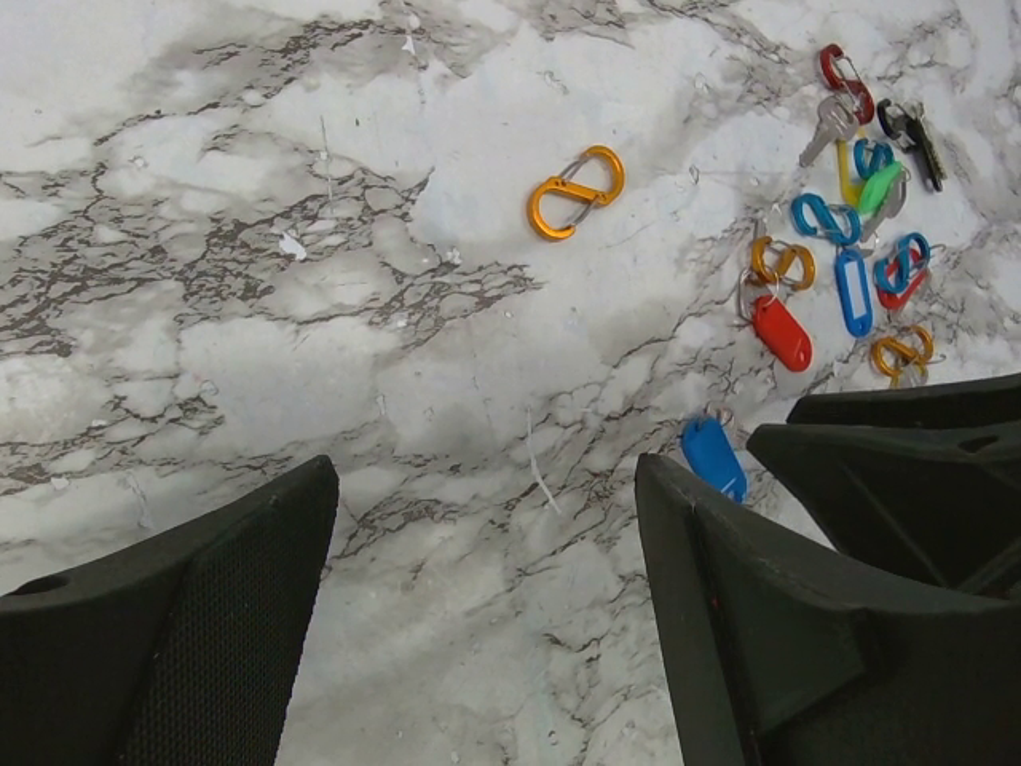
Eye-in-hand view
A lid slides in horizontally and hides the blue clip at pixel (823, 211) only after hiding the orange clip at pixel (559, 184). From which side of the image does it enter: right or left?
Left.
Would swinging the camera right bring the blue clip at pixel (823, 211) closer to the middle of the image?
Yes.
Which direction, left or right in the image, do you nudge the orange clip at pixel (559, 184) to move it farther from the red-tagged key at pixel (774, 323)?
Left.
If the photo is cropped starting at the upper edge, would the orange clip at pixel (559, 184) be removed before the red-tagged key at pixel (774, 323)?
Yes.
